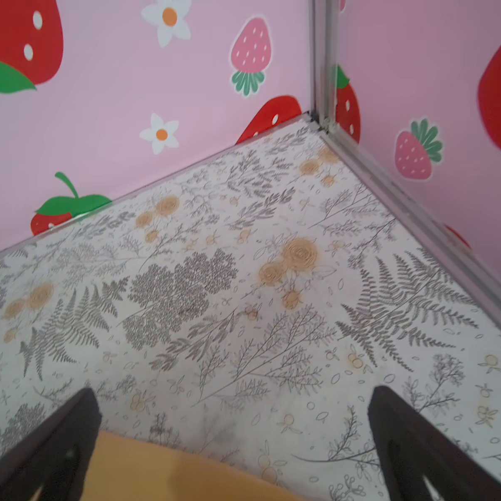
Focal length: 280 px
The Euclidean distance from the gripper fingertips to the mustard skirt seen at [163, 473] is 8.4 in.
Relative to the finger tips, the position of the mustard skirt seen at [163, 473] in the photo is lower.
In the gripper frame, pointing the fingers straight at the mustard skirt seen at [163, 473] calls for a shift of 2.4 in left and 7.5 in down.
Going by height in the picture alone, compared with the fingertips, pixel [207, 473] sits lower.
